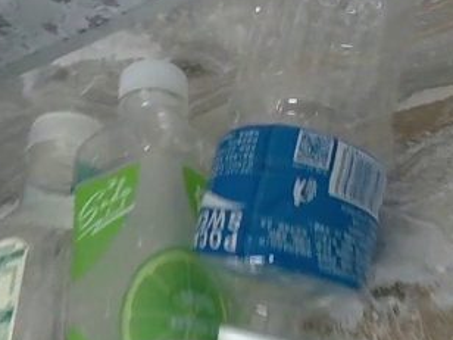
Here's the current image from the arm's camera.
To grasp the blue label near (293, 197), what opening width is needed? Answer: 59 millimeters
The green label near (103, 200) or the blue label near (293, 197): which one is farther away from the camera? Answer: the green label
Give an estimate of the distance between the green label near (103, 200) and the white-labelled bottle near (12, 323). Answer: 60 millimeters
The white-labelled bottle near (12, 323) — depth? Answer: 224 millimeters
